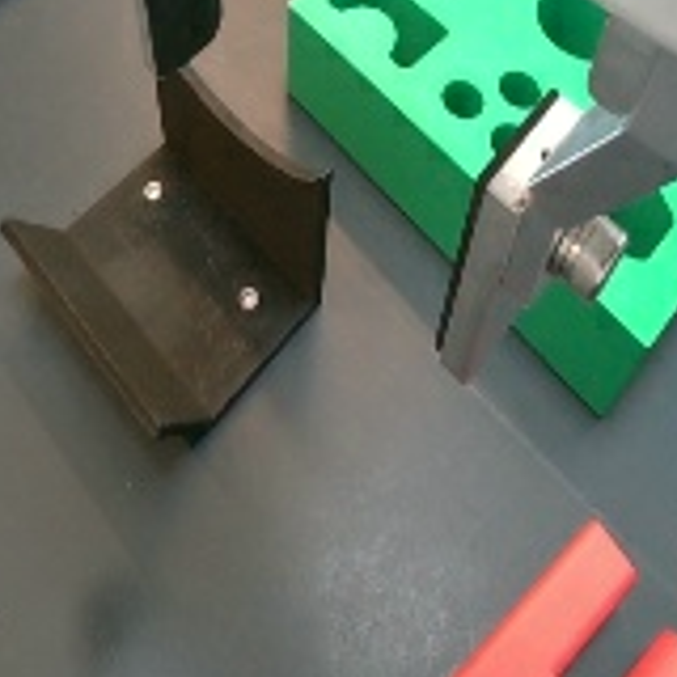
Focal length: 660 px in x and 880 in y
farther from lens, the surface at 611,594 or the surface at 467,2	the surface at 467,2
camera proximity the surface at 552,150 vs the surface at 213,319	the surface at 552,150
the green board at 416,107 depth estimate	338 mm
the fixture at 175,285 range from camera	332 mm
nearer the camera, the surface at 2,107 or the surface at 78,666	the surface at 78,666
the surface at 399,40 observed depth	397 mm
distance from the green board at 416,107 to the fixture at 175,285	141 mm
